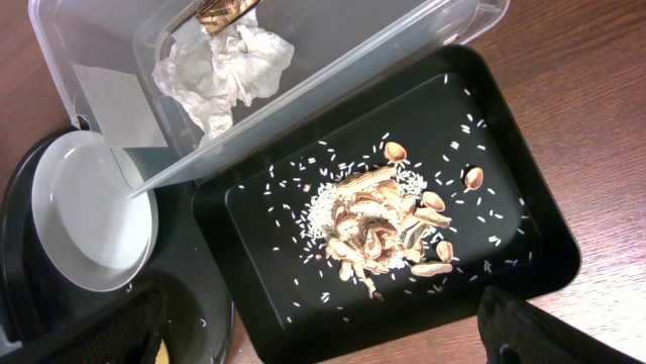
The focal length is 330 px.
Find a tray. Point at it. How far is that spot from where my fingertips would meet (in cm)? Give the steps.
Where the fingertips would meet: pixel (319, 301), depth ≈ 9.5 cm
Tray: pixel (440, 95), depth ≈ 27.1 cm
Forward = object depth - fingertip depth = 27.1 - 9.5 = 17.6 cm
Right of the fingertips ≈ 10.0 cm
Down from the fingertips ≈ -10.6 cm
Total distance = sqrt(forward^2 + right^2 + down^2) = sqrt(17.6^2 + 10.0^2 + (-10.6)^2) = 22.8 cm
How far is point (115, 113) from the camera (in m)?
0.285
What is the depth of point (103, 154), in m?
0.379
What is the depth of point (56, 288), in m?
0.433
